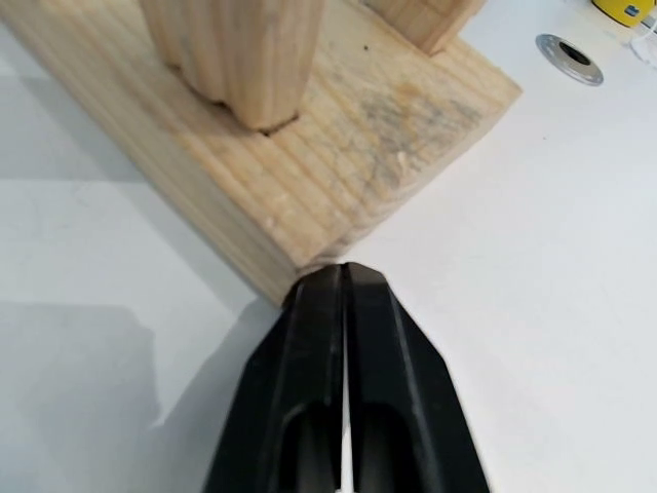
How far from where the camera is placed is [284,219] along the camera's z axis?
0.08 meters

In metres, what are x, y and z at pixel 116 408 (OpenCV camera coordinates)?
(-0.051, 0.035, 0.073)

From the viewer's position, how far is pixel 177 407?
76mm

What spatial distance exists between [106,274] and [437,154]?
4.22 inches

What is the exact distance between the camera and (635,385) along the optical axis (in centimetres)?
11.3

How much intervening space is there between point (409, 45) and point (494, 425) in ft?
0.47

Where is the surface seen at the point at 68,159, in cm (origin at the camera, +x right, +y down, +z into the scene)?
(-8.1, -3.1, 9.5)

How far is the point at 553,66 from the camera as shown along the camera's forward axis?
22.2 cm

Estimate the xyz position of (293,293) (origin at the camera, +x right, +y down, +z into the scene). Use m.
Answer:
(-0.011, 0.009, 0.086)

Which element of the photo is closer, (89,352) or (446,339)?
(89,352)

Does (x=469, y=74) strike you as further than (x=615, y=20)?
No

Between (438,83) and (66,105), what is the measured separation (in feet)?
0.44

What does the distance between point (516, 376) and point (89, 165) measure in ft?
0.49

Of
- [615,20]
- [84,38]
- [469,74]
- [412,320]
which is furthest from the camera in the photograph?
[615,20]

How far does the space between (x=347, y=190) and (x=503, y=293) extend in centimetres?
7.1

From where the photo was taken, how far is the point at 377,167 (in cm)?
9.4

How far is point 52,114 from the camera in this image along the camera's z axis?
101 millimetres

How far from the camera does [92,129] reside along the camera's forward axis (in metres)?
0.10

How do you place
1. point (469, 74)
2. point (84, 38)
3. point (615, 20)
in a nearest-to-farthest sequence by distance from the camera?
1. point (84, 38)
2. point (469, 74)
3. point (615, 20)

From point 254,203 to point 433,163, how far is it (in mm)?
63

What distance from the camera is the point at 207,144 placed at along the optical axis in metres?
0.08

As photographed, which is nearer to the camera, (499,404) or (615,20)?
(499,404)

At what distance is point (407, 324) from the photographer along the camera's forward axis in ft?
0.23
